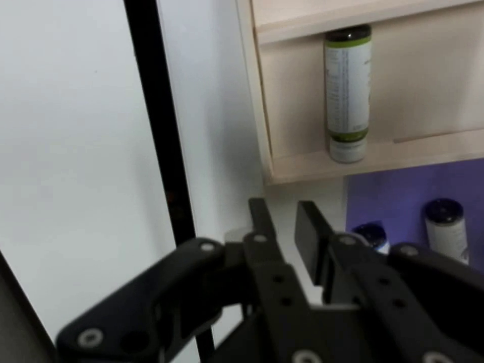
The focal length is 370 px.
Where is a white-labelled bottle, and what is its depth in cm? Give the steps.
Location: (348, 91)
Opposite edges: (347, 27), (347, 163)
Apparent size = 163 - 27 = 136 px
True size: about 8.2 cm
Depth = focal length * true size / apparent size = 370 * 8.2 / 136 = 22.3 cm
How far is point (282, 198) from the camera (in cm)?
27.5
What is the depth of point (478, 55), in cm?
21.5
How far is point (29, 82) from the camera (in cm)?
24.0
